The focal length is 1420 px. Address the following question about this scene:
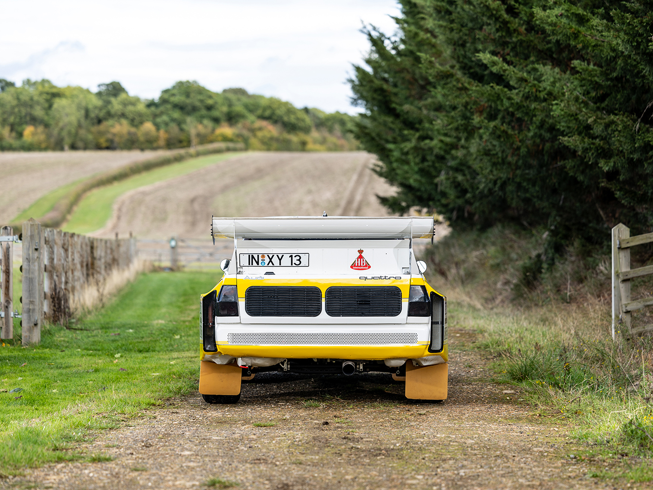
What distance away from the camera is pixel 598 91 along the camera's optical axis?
19.5 m

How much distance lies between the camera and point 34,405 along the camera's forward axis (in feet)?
48.2

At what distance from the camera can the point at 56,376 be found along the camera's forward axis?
18286 mm

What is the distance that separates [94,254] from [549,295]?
13.5 metres

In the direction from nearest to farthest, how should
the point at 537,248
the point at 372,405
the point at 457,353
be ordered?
1. the point at 372,405
2. the point at 457,353
3. the point at 537,248

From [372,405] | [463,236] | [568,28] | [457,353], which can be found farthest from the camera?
[463,236]

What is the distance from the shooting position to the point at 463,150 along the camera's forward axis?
95.5 feet

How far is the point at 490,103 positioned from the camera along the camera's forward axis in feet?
80.5

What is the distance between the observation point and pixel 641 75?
1855 centimetres

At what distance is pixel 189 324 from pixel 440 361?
16.1 m

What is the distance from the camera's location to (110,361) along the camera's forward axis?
21.0 m

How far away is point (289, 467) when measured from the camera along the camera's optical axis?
10.4 metres

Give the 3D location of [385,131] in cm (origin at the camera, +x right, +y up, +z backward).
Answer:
(189, 364, -4552)

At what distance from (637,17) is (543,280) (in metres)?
14.2

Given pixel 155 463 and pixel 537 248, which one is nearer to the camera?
pixel 155 463

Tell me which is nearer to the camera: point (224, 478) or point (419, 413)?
point (224, 478)

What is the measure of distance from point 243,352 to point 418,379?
2035 millimetres

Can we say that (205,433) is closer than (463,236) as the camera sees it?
Yes

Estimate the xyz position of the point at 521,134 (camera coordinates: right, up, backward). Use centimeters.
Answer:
(334, 190, -2428)

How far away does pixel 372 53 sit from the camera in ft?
154

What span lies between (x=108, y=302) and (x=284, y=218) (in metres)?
23.3

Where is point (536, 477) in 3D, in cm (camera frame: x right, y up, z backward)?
(146, -161, -985)

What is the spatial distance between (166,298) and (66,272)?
1400 centimetres
